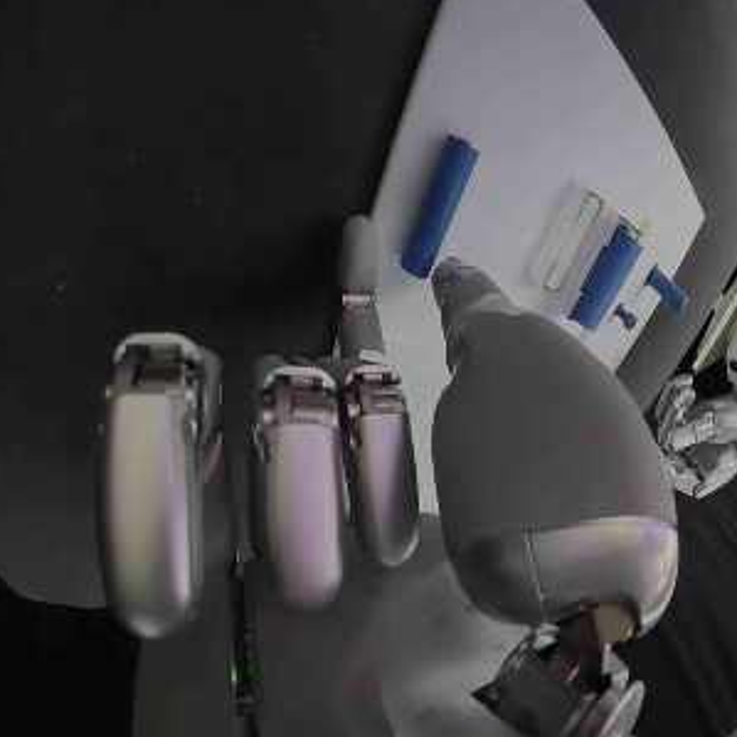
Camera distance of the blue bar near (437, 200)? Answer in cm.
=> The camera is 12.2 cm from the blue bar near (437, 200).
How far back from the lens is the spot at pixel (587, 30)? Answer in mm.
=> Estimated at 101 mm.
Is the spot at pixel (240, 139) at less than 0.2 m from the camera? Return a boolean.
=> true
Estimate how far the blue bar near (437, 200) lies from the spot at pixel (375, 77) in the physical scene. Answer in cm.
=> Roughly 4.6 cm in a straight line.
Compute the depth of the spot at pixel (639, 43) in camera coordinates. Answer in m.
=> Maybe 0.110 m.
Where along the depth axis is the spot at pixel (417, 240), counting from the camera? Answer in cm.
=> Approximately 13.2 cm.
